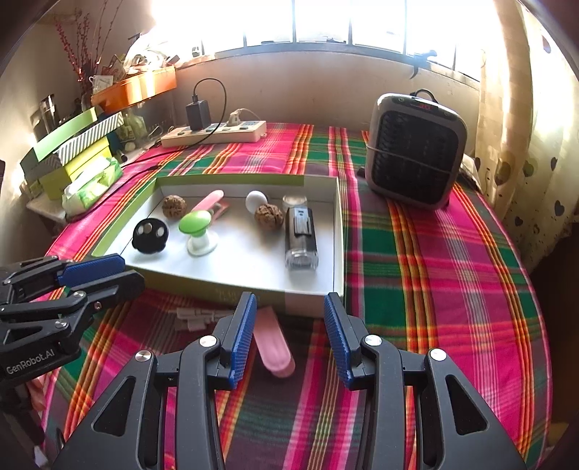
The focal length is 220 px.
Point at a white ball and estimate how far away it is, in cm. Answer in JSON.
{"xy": [256, 198], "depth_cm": 23.1}
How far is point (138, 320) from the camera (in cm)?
15.9
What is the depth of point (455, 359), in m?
0.123
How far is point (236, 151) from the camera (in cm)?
38.2
